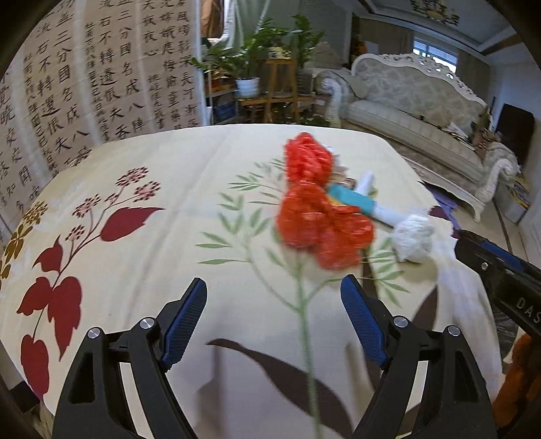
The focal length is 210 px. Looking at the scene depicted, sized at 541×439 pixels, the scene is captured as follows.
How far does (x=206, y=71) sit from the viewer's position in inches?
34.74

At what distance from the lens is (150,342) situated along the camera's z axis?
0.061 meters

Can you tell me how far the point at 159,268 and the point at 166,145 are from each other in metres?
0.279

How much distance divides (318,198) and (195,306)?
0.114 metres

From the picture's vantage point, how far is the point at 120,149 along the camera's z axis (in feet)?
1.125

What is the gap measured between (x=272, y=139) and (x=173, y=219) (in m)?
0.222

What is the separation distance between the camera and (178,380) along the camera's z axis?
9.6cm

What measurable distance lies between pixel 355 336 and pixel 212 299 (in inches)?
4.15

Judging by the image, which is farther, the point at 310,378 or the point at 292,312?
the point at 292,312

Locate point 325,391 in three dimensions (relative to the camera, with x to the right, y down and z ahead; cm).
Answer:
(3.2, 10.2, 9.6)

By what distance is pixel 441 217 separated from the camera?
0.205 meters

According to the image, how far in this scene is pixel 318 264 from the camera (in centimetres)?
16.4

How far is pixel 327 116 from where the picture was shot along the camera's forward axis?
5.113ft

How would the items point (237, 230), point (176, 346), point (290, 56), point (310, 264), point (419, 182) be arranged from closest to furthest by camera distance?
point (176, 346), point (310, 264), point (237, 230), point (419, 182), point (290, 56)

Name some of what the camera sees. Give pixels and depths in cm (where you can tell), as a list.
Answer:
- white paper wad [413,236]: 14.8 cm
- floral tablecloth [152,236]: 17.8 cm
- teal box [352,199]: 19.9 cm
- calligraphy screen [85,88]

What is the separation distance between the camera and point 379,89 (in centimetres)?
156.9

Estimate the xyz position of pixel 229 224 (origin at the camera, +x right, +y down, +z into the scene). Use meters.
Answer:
(-0.041, -0.002, 0.192)

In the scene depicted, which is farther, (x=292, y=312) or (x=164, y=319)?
(x=292, y=312)
